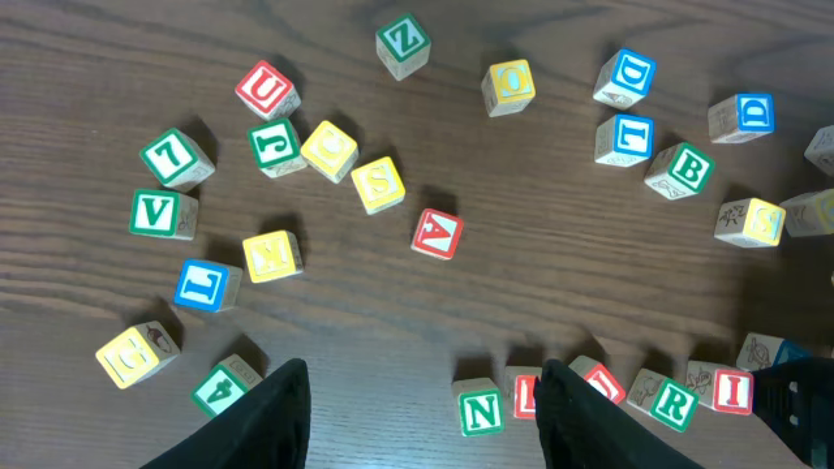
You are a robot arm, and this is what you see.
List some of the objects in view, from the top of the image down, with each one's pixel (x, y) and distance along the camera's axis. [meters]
1. green letter block: [403, 46], 0.305 m
2. yellow letter block: [508, 87], 0.309 m
3. red letter block: [265, 90], 0.295 m
4. green letter block: [275, 146], 0.292 m
5. yellow letter block: [329, 150], 0.296 m
6. green letter block: [690, 167], 0.316 m
7. yellow letter block: [378, 184], 0.296 m
8. green letter block: [173, 215], 0.282 m
9. yellow letter block: [755, 222], 0.316 m
10. red letter block: [438, 233], 0.296 m
11. yellow letter block: [274, 255], 0.286 m
12. blue letter block: [209, 287], 0.281 m
13. yellow letter block: [138, 352], 0.274 m
14. red letter block: [519, 381], 0.293 m
15. green letter block: [478, 400], 0.289 m
16. green letter block: [675, 405], 0.300 m

